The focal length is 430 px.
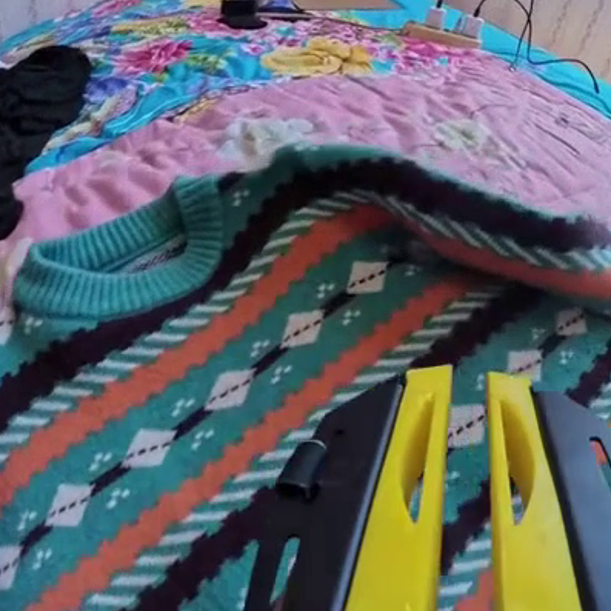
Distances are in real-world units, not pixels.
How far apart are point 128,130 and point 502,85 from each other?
0.644 meters

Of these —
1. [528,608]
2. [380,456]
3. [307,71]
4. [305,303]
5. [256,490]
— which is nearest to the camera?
[528,608]

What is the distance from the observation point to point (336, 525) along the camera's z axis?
7.5 centimetres

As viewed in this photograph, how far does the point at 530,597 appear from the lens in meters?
0.052

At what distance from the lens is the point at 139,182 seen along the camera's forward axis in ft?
1.612

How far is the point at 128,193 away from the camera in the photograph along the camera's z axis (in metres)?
0.478

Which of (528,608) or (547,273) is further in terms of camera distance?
(547,273)

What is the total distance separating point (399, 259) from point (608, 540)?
13.13 inches

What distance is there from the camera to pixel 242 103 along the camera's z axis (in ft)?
2.029

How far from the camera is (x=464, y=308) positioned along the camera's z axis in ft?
1.106

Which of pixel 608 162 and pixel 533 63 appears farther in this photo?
pixel 533 63

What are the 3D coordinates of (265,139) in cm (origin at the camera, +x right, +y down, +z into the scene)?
(-5.8, -20.2, 53.7)

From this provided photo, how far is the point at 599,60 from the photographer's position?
122.1 cm

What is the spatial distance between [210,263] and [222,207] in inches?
2.18

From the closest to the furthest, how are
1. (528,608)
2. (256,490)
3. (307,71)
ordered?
1. (528,608)
2. (256,490)
3. (307,71)

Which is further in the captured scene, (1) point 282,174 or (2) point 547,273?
(1) point 282,174

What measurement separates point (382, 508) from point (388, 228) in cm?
33.7

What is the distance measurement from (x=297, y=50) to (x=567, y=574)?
921 mm

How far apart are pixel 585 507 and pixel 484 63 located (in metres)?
0.978

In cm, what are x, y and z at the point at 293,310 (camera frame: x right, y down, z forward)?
(-1.0, 0.3, 35.4)

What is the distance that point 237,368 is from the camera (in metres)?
0.323

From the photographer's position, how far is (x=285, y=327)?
344mm

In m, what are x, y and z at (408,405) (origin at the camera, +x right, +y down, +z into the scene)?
(0.024, 0.024, 0.102)
